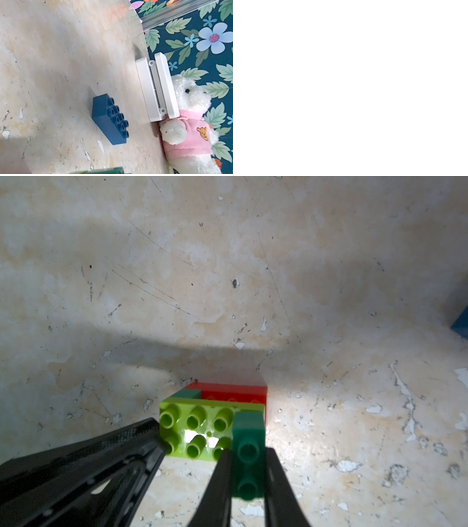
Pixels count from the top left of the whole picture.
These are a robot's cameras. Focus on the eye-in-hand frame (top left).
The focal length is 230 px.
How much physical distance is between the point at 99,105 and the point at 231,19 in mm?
688

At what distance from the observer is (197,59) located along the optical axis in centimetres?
84.9

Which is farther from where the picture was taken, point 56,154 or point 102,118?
point 102,118

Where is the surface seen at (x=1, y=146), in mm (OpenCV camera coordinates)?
(-71, 35, 129)

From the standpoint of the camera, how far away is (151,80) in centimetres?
56.8

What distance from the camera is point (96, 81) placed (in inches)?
11.73

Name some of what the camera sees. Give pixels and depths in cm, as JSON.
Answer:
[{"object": "loose blue brick", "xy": [108, 119], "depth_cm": 26.6}]

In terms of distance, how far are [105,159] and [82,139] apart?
0.053 m

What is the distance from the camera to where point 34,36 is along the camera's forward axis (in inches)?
7.65

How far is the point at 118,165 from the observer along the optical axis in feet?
0.978

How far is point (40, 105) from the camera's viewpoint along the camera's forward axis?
7.04 inches

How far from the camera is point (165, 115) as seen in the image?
58.9 cm

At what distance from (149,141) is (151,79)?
0.157m

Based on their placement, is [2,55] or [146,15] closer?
[2,55]

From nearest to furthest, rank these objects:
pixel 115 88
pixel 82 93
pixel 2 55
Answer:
pixel 2 55
pixel 82 93
pixel 115 88

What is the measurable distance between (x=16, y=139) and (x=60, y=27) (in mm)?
137

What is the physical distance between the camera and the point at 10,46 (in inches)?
6.35

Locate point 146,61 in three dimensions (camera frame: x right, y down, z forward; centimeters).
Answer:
(5.7, -5.1, 56.0)
